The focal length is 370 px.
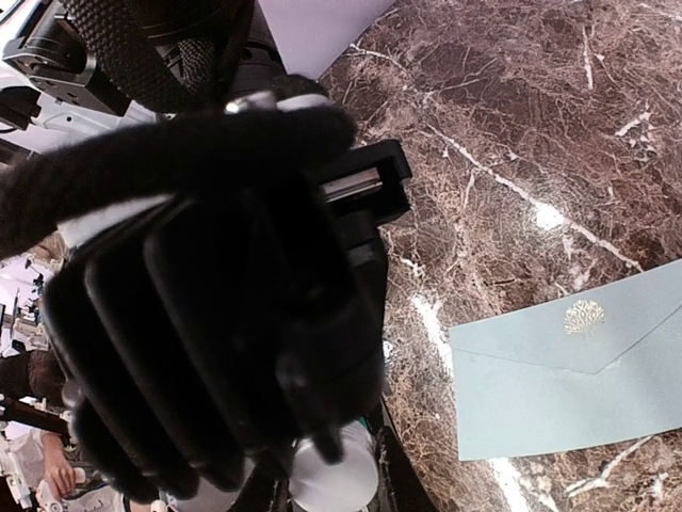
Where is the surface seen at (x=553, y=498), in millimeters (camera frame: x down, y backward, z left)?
(169, -184, -156)

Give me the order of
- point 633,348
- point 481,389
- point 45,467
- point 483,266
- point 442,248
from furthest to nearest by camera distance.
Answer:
point 45,467 → point 442,248 → point 483,266 → point 481,389 → point 633,348

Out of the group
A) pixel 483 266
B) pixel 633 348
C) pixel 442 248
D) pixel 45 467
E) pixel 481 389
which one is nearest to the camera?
pixel 633 348

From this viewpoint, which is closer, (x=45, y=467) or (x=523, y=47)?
(x=523, y=47)

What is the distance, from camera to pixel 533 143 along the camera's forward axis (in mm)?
276

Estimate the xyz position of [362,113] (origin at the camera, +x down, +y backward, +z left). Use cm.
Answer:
(-18.3, -44.4, -4.1)

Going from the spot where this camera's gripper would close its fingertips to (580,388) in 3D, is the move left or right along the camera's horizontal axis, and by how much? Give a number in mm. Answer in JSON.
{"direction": "right", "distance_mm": 170}

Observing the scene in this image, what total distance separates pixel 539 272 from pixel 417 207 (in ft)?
0.45

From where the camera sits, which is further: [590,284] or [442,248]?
[442,248]

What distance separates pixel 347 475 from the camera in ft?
0.26

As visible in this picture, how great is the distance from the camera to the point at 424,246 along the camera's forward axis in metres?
0.33

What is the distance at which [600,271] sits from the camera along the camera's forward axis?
0.21 m

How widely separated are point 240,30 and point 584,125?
28.3cm

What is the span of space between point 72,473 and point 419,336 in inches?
31.41

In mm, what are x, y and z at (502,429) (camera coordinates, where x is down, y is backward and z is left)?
(126, -228, -126)

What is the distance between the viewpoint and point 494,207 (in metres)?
0.29

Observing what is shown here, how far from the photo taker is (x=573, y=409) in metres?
0.20

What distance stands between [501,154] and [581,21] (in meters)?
0.18

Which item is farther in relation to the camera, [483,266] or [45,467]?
[45,467]

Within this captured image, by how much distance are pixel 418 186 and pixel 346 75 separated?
0.828 ft

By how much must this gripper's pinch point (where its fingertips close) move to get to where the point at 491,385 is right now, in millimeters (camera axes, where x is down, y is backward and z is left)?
(45, -152, -120)

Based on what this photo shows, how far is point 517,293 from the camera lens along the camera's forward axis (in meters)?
0.26

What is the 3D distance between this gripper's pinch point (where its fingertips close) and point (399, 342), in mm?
231

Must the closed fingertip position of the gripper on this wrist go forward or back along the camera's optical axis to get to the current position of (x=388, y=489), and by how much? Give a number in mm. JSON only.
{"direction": "back", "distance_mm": 29}

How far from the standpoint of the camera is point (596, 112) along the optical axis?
0.24m

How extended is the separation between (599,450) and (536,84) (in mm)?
314

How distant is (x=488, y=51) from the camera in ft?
1.09
